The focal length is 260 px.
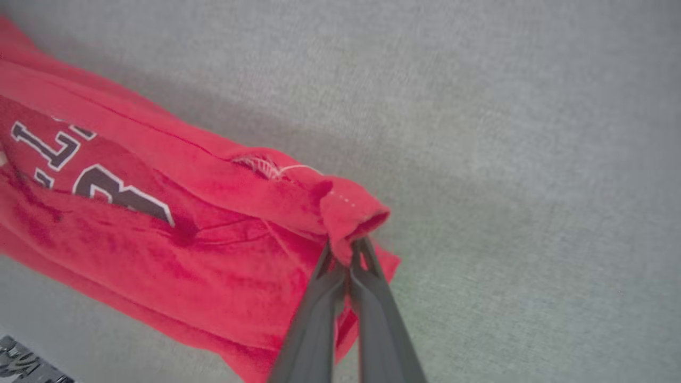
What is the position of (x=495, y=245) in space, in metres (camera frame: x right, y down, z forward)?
(0.096, 0.034, 0.160)

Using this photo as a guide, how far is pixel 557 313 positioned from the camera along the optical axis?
157mm

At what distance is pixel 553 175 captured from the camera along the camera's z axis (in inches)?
6.41

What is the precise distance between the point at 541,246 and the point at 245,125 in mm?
205

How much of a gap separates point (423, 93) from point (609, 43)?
14.4cm

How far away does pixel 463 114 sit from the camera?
16.8 cm

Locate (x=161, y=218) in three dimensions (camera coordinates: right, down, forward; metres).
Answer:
(-0.116, 0.018, 0.169)

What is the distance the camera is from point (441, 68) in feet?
0.564

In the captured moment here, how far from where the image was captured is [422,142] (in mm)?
167

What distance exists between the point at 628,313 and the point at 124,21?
0.405m

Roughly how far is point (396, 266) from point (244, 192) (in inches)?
3.86

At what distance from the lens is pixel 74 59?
0.190 m

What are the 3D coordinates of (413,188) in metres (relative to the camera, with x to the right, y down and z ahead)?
(0.046, -0.002, 0.165)

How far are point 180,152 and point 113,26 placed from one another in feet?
0.469

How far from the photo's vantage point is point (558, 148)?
0.164 m

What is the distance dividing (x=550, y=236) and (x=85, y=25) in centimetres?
36.8

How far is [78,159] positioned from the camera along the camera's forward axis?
175mm

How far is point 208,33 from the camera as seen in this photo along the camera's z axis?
183 mm
